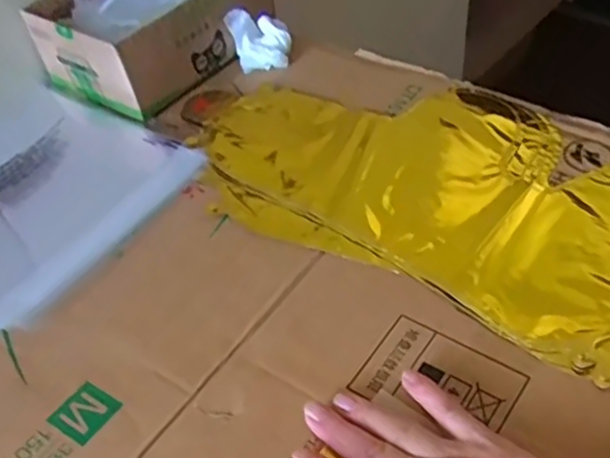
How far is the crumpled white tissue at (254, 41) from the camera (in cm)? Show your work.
Edge pixels: (232, 38), (291, 38)
True size ≈ 5.3 cm
Apparent size = 291 - 232 = 59 px
Focal length ≈ 670 px
Distance = focal length * true size / apparent size = 670 * 5.3 / 59 = 60.2 cm
